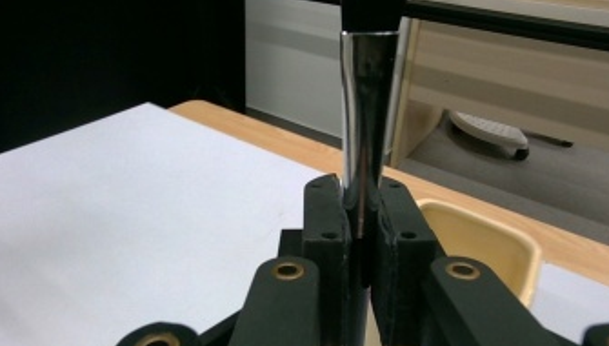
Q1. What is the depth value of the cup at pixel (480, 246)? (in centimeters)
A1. 25.3 cm

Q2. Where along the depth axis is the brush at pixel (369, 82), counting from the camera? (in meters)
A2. 0.075 m

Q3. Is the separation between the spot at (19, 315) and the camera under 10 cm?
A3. no

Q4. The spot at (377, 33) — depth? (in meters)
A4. 0.071 m

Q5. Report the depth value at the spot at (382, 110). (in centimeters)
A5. 7.8 cm

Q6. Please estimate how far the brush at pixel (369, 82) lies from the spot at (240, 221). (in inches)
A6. 13.7 in

